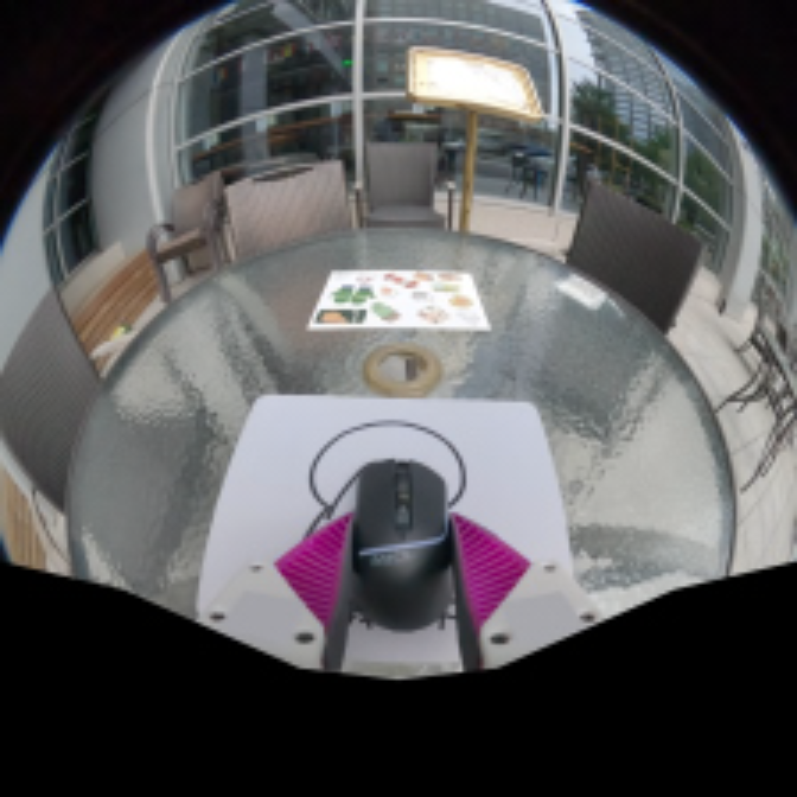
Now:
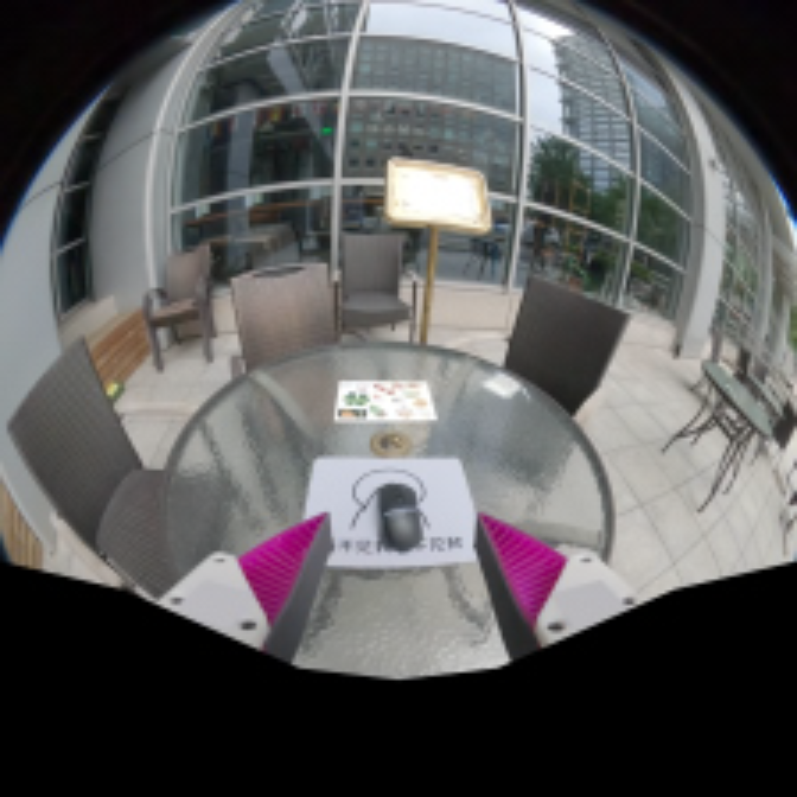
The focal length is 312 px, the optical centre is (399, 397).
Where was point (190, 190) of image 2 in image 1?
[197, 126]
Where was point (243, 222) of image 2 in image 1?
[260, 149]
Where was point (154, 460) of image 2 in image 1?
[155, 402]
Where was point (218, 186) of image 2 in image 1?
[229, 118]
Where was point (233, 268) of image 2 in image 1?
hidden
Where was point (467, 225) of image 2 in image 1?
[511, 110]
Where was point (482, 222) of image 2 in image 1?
[528, 109]
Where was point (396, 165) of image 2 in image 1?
[419, 53]
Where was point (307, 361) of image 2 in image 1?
[294, 253]
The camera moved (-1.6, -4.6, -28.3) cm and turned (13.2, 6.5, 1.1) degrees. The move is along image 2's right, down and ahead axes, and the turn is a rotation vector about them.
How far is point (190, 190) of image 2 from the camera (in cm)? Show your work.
In image 1: (197, 126)
Lens distortion: too large to triangulate
Estimated depth ≈ 204.0 cm
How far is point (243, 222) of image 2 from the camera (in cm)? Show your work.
In image 1: (260, 149)
Lens distortion: too large to triangulate
Estimated depth ≈ 246.1 cm
